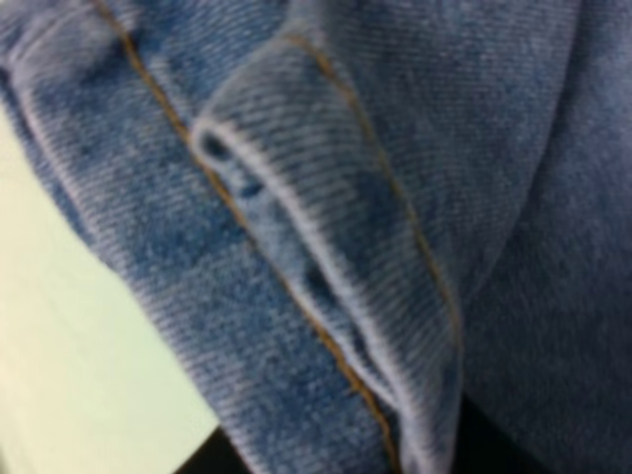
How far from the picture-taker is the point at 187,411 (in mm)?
243

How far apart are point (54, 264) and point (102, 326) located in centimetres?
3.1

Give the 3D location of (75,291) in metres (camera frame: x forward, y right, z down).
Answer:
(0.239, -0.095, 0.022)

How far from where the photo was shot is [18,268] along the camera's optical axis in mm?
242

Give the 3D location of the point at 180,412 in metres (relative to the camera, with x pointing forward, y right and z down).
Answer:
(0.245, -0.055, 0.072)

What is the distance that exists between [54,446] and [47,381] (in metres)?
0.031

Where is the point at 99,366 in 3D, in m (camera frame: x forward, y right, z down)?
(0.246, -0.088, 0.053)

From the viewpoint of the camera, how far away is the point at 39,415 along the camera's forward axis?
0.259 metres

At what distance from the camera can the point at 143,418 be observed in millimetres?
249

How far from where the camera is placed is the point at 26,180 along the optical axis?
0.233 m

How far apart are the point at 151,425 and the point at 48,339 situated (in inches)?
2.15

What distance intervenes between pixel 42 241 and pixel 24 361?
5.5 centimetres

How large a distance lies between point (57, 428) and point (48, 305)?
5.6cm

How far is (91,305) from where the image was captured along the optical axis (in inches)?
9.42

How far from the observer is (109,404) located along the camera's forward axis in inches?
9.85

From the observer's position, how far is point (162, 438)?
0.249 metres

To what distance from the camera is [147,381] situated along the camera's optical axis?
0.800ft

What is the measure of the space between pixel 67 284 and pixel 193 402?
68 mm
